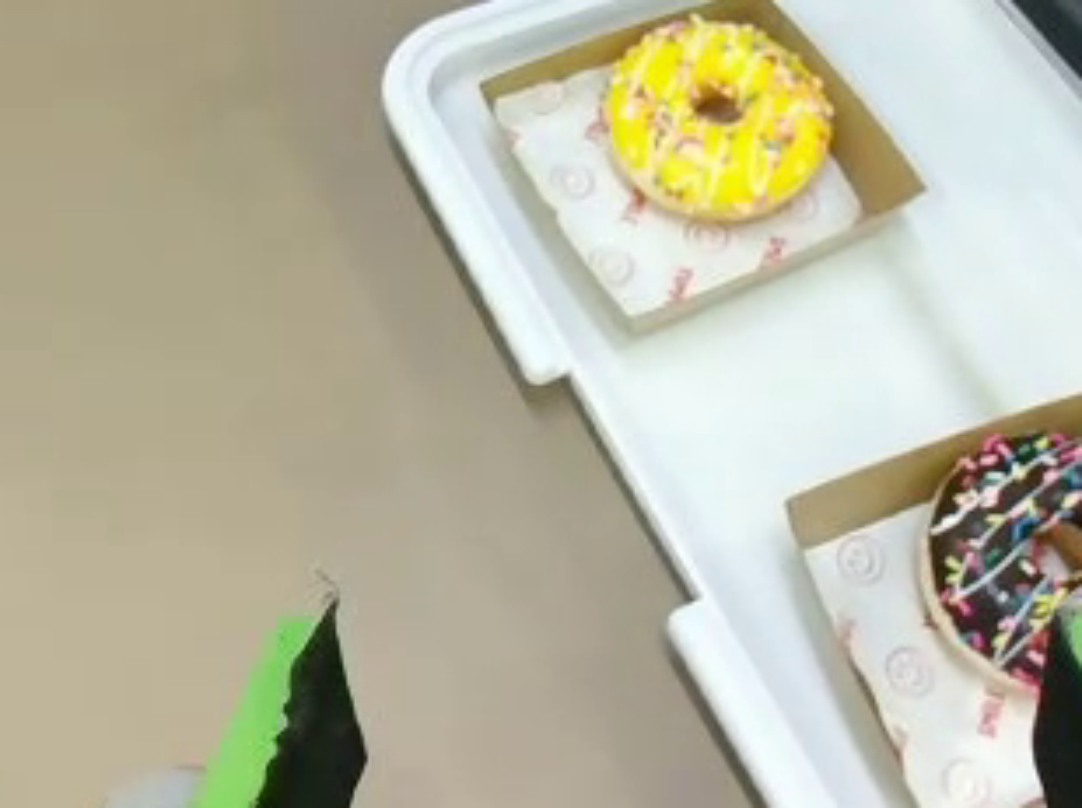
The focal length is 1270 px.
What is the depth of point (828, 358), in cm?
49.3
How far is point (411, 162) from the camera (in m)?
0.53
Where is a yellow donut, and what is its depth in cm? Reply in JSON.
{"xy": [719, 124], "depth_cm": 51.5}
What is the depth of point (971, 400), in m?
0.49
